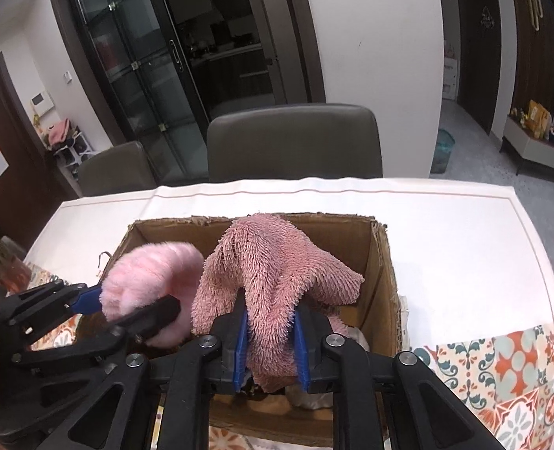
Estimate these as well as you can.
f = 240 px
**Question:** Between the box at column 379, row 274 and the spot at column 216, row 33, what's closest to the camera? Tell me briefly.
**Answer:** The nearer one is the box at column 379, row 274.

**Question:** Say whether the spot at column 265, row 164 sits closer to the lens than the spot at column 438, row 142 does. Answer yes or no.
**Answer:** yes

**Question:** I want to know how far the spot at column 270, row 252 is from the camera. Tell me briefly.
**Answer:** Close to 0.112 metres.

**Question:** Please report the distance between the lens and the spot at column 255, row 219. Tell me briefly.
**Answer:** 0.123 metres or so.

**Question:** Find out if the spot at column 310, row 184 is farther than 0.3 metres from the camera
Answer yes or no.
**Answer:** yes

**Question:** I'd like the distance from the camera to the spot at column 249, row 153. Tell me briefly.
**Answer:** Somewhere near 0.492 metres.

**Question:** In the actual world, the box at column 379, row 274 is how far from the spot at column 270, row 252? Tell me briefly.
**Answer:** It comes to 0.089 metres.

